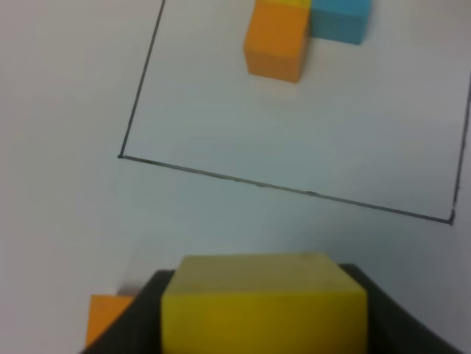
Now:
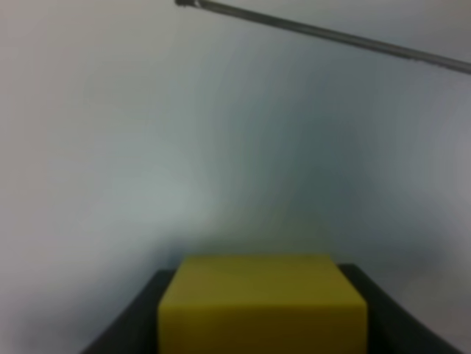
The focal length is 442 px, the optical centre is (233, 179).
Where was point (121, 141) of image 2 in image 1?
[99, 208]
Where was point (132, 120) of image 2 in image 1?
[104, 201]
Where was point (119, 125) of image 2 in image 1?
[99, 203]
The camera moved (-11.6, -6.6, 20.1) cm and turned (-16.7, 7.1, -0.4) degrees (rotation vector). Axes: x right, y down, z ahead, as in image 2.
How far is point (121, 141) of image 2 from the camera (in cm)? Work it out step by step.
Match in image 1: (99, 208)
Lens distortion: small
Without the rotation = (99, 208) rotated by (16.7, -7.1, 0.4) degrees = (32, 74)
Disparity in x = 32 - 121 = -89 px
Pixels from centre = 32 - 233 = -201 px
Depth = (focal length × move right - pixels from centre × move ahead) / disparity = (442 × (-11.6) - (-201) × 20.1) / (-89) = (-5127.2 - (-4040.1)) / (-89) = -1087.1 / (-89) = 12.2 cm
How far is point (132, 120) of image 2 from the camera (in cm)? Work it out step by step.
Match in image 1: (104, 201)
Lens distortion: small
Without the rotation = (104, 201) rotated by (16.7, -7.1, 0.4) degrees = (37, 67)
Disparity in x = 37 - 132 = -95 px
Pixels from centre = 37 - 233 = -196 px
Depth = (focal length × move right - pixels from centre × move ahead) / disparity = (442 × (-11.6) - (-196) × 20.1) / (-95) = (-5127.2 - (-3939.6)) / (-95) = -1187.6 / (-95) = 12.5 cm
